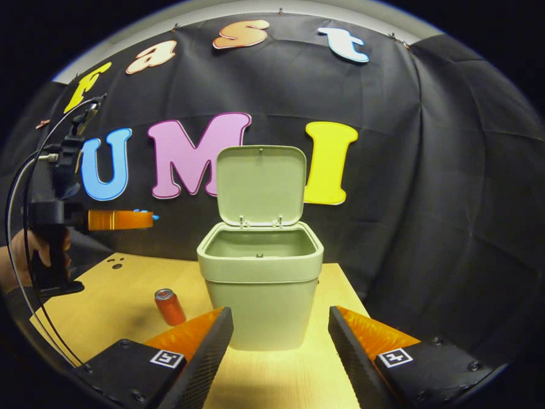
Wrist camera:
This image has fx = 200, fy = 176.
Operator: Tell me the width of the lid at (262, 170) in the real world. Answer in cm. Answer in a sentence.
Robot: The lid at (262, 170) is roughly 19.1cm across.
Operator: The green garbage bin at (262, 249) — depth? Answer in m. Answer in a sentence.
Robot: The camera sees the green garbage bin at (262, 249) at a depth of 0.499m.
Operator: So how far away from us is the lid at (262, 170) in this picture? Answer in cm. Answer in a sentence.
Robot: Seen from the camera, the lid at (262, 170) lies at a depth of 40.0cm.
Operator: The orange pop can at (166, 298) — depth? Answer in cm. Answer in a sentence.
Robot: Measured from the camera, the orange pop can at (166, 298) is 39.0cm away.
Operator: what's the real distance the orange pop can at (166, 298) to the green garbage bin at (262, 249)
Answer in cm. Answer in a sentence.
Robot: A string stretched from the orange pop can at (166, 298) to the green garbage bin at (262, 249) would measure 28.6cm.
